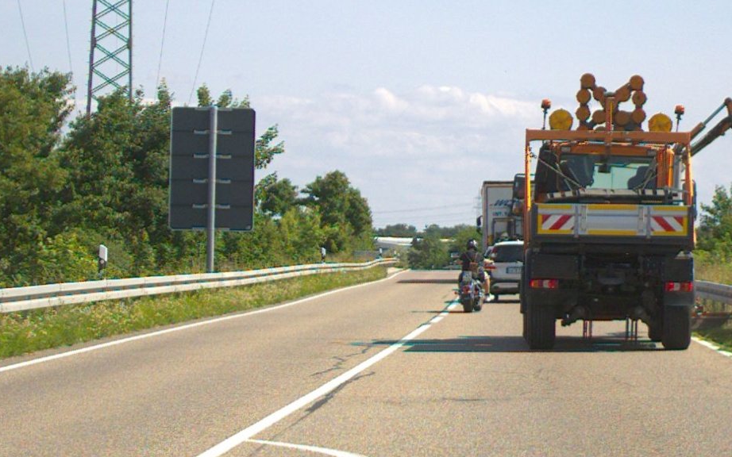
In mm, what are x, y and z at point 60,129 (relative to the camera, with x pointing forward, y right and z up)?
(70848, -7936, 2557)

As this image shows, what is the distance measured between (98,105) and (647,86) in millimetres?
43292

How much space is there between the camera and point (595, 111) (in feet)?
127

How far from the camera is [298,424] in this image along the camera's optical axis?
21.7 meters

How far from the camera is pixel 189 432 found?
2070 centimetres

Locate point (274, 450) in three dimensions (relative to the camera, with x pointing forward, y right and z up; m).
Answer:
(19.14, -0.64, -1.55)

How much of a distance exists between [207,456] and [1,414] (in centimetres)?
428

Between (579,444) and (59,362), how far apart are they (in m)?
12.0

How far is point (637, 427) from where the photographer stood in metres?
21.4

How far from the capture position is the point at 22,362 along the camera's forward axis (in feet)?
98.9

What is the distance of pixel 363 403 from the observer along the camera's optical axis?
24.3 metres

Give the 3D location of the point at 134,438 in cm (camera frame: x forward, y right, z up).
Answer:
(1991, -169, -153)

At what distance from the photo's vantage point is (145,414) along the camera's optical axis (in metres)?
22.6

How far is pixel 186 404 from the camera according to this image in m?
23.9

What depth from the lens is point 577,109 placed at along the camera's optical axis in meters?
38.6
